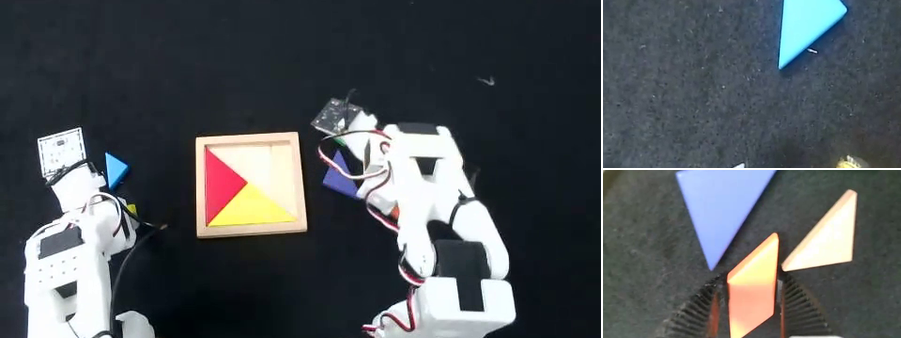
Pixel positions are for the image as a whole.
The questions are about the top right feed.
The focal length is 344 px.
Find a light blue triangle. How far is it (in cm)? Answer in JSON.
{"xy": [809, 8], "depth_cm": 13.7}
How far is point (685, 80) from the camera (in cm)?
14.6
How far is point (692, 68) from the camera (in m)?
0.146
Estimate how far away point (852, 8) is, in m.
0.143
